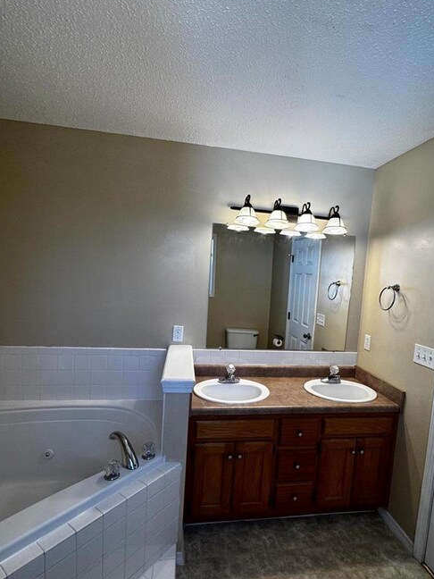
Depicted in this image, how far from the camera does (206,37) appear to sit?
123 centimetres

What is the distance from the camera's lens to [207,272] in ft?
7.44

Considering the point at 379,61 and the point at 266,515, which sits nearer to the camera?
the point at 379,61

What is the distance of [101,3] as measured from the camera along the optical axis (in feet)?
3.70

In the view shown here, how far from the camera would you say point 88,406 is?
82.5 inches

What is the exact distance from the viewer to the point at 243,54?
1295mm

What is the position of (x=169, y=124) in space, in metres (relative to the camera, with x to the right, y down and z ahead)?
(-0.28, -1.00, 1.96)

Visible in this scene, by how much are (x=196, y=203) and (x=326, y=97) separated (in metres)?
1.04

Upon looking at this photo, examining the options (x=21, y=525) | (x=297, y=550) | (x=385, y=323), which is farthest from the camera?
(x=385, y=323)

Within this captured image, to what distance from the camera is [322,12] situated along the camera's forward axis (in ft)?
3.44

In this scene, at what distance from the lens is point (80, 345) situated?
2.20 m

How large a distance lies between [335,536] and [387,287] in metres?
1.62

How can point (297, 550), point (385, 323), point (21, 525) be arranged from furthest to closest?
1. point (385, 323)
2. point (297, 550)
3. point (21, 525)

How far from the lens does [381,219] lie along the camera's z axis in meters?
2.20

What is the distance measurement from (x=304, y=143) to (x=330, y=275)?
964 millimetres

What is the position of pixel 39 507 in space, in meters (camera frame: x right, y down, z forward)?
(-0.68, 0.84, 1.19)

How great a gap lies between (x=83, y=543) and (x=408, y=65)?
2.24m

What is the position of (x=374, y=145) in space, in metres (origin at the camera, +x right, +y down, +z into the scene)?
(1.01, -0.91, 1.95)

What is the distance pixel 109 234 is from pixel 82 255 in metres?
0.23

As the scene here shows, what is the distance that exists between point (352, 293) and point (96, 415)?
2.06m

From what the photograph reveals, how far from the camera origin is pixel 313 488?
1869 mm

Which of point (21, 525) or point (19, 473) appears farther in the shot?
point (19, 473)

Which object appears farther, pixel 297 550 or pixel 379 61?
pixel 297 550
